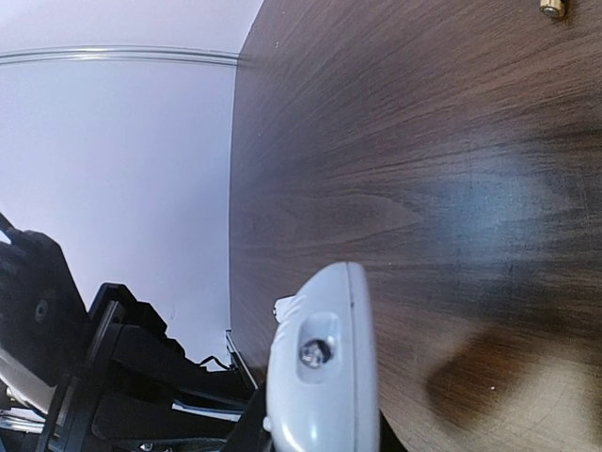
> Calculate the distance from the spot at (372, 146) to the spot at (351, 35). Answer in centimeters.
10.0
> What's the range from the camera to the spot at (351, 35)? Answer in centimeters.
21.8
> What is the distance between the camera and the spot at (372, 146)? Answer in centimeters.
19.8
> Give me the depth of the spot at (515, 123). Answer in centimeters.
10.3
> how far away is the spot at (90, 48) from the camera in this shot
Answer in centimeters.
61.8
